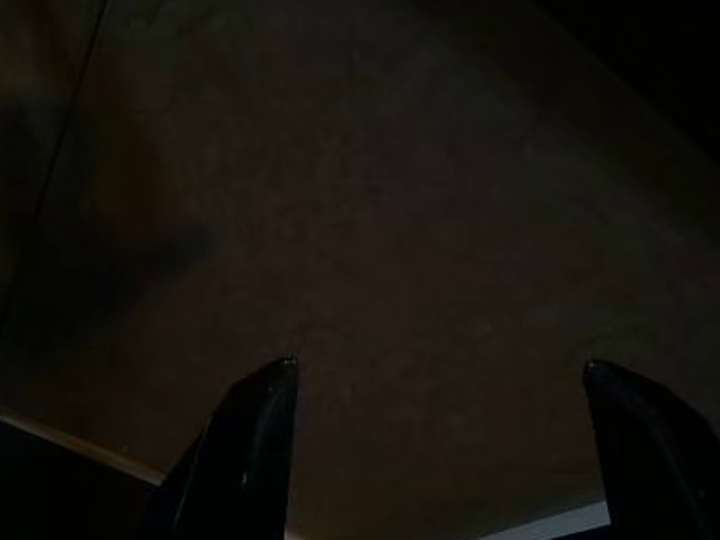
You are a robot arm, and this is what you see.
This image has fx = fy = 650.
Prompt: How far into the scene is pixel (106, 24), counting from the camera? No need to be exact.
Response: Depth: 14 inches.

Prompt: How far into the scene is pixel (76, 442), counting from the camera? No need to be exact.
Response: Depth: 31 inches.

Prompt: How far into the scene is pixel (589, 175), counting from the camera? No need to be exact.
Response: Depth: 14 inches.

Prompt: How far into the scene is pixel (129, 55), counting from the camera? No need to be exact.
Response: Depth: 14 inches.

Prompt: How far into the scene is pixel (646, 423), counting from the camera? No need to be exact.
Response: Depth: 3 inches.

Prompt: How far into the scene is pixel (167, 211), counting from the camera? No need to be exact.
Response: Depth: 17 inches.

